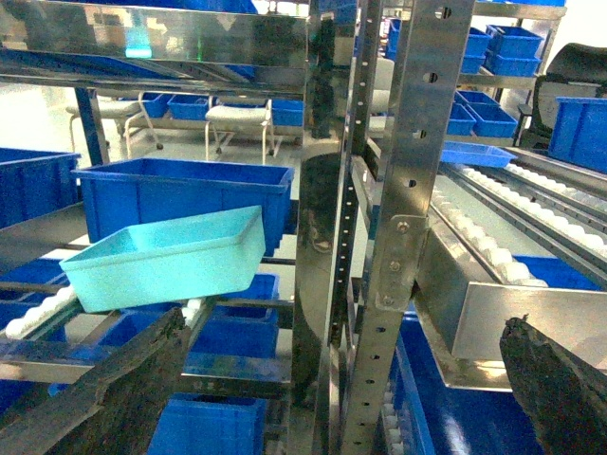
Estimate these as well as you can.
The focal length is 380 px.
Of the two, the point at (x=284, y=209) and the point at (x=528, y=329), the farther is the point at (x=284, y=209).
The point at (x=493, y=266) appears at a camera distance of 40.4 cm.
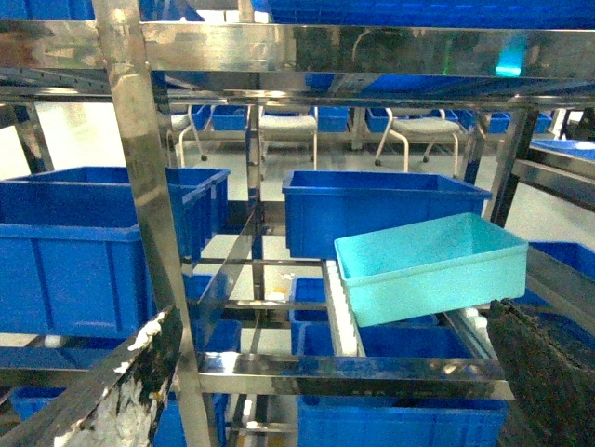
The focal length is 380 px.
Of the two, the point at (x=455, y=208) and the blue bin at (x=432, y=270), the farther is the point at (x=455, y=208).
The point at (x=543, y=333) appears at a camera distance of 8.3 cm.
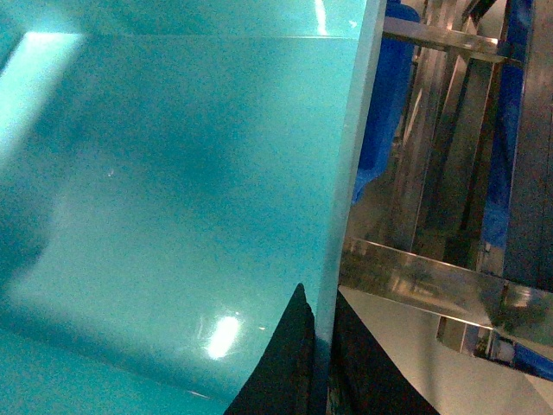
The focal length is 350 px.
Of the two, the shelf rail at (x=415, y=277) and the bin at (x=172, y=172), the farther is the shelf rail.
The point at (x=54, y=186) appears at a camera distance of 21.8 cm.
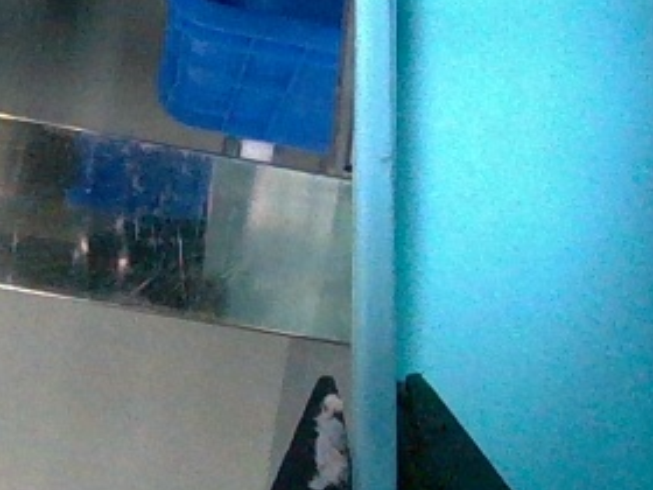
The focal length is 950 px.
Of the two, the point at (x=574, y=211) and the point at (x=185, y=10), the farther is the point at (x=185, y=10).
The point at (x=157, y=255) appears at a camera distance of 19.5 cm.
